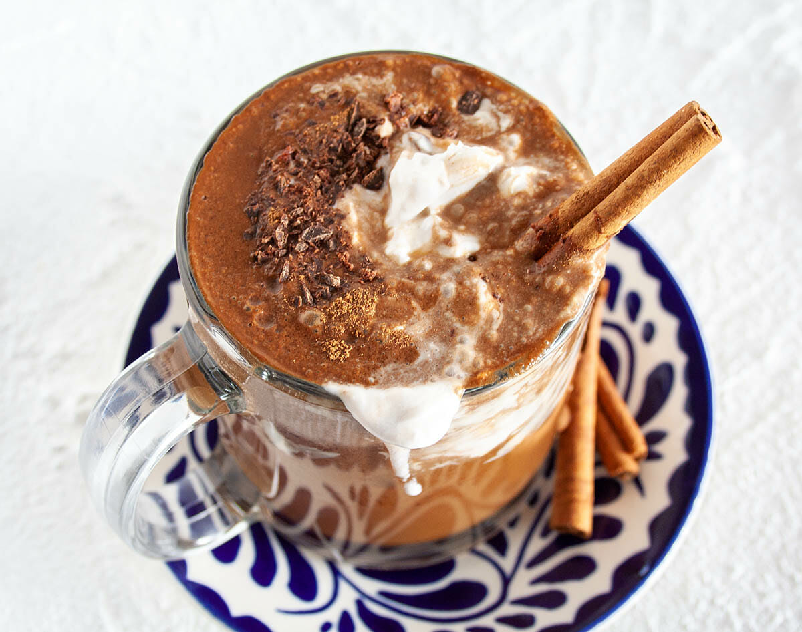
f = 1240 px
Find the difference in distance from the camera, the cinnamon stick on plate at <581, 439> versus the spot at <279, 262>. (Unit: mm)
Roughly 66 millimeters.
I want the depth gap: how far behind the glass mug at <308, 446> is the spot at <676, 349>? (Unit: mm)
The spot at <676, 349> is 65 millimeters farther back.
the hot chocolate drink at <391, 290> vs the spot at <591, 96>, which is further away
The spot at <591, 96> is the farther one.
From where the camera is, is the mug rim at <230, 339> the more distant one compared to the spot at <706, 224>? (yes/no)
no
